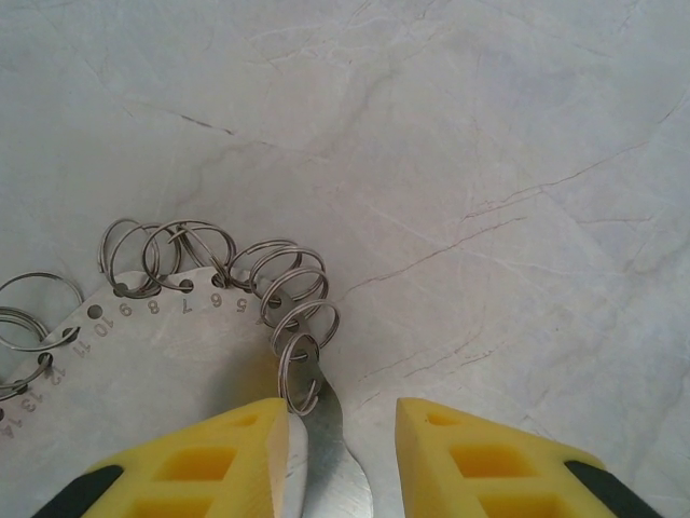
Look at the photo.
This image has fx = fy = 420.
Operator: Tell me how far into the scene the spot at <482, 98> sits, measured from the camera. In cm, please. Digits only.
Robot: 14.6
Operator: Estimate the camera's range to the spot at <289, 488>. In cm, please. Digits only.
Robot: 12.7
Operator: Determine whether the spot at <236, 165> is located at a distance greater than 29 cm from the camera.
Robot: no
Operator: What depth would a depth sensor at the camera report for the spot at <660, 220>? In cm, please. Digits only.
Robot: 14.7
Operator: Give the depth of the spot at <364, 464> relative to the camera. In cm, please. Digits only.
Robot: 12.9
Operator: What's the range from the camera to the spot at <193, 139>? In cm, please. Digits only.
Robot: 13.6
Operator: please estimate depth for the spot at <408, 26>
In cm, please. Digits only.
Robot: 14.7
